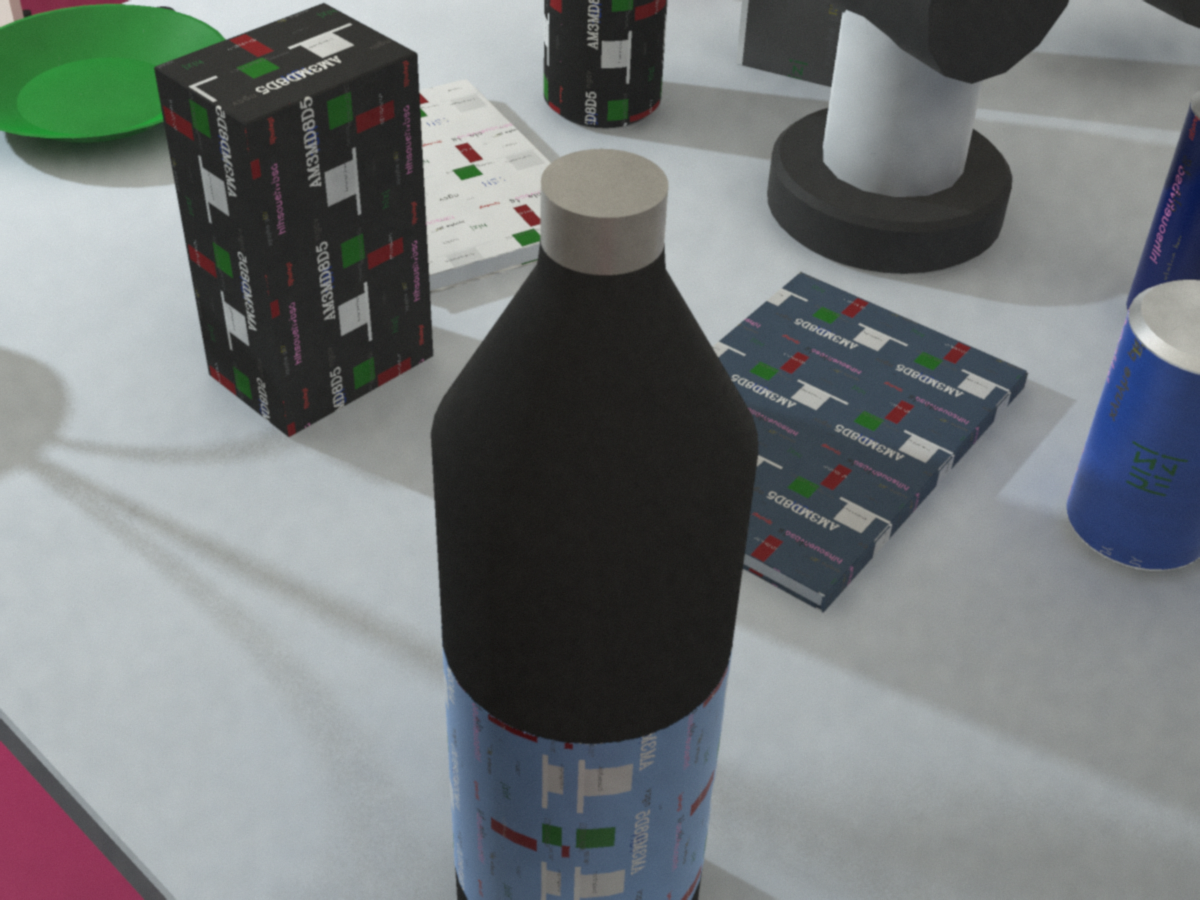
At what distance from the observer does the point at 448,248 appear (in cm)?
85.6

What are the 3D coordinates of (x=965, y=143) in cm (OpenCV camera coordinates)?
(20.8, -17.4, 87.1)

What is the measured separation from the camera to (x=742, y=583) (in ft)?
2.267

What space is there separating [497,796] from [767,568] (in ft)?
0.844

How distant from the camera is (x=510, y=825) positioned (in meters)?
0.467

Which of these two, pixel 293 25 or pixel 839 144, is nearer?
pixel 293 25

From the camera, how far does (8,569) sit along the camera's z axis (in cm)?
68.3

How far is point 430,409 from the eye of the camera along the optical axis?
77.4cm

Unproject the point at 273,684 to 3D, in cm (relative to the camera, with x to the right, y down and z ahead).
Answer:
(-13.6, 9.8, 64.0)

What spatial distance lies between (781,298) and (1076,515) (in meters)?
0.207

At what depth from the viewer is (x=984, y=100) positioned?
1028 mm

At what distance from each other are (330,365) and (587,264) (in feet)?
1.354

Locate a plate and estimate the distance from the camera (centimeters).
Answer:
[91,69], 101.3 centimeters

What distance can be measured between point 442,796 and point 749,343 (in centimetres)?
31.3

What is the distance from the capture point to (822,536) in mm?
699

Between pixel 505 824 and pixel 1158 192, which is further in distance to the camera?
pixel 1158 192

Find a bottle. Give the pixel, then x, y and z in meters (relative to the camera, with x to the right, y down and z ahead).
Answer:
(589, 559), at (-0.003, 0.027, 0.381)

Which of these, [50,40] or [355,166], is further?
[50,40]

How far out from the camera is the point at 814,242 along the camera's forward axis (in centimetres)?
87.9
